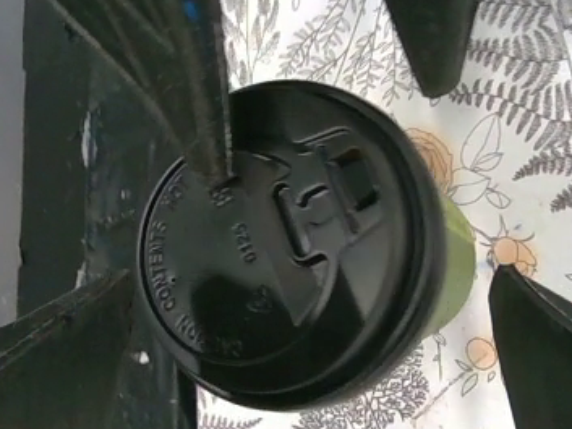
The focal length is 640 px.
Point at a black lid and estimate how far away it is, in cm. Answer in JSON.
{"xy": [294, 279], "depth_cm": 15.7}
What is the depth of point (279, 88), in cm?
16.1
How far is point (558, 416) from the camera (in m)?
0.109
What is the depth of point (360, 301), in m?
0.150
